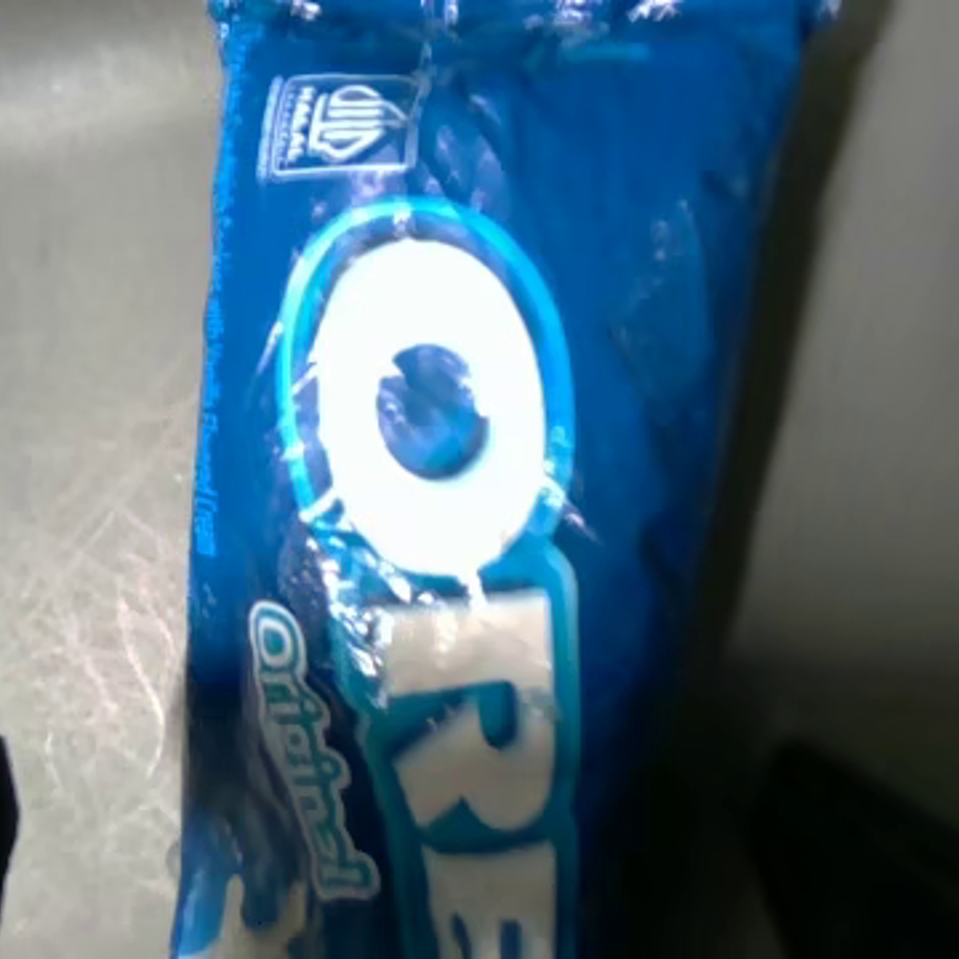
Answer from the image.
[request] Is the blue snack bag near <494, 185> rightward of where the gripper currently is? Answer in JSON.
[reply] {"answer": true}
